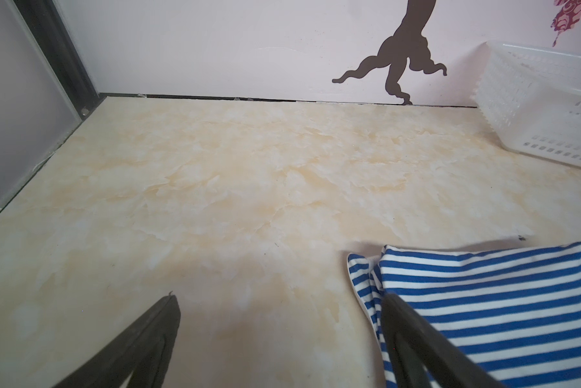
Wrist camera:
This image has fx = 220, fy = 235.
* **L/R of the striped cloth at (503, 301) w.r.t. gripper:** right
* **the striped cloth offset from the jaw tips along pointing direction:** 5.7 cm
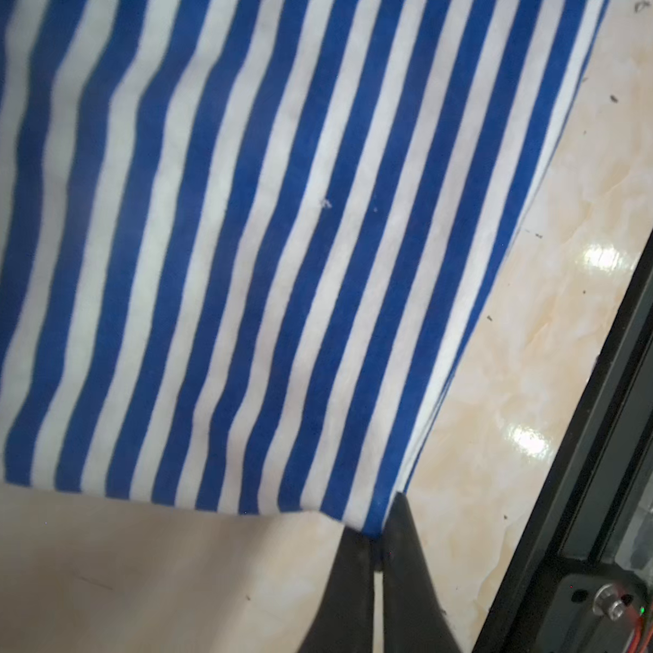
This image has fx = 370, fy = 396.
* **L/R of the cloth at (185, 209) w.r.t. gripper:** left
* **the cloth offset from the jaw tips along pointing direction:** 2.8 cm
